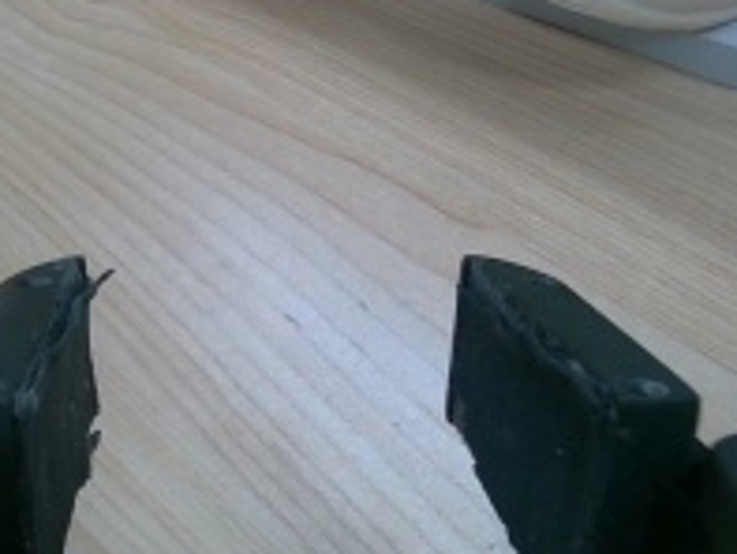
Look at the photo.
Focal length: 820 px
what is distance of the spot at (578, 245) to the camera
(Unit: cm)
The camera is 20.0 cm from the spot at (578, 245).
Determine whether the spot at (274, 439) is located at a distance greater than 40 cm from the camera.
Nope.
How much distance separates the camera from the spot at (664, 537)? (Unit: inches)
3.1 in from the camera.
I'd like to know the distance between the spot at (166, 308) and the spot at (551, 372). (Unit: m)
Just about 0.137 m.
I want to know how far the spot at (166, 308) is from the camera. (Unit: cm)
20.2 cm.
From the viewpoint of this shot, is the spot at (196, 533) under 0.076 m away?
Nope.
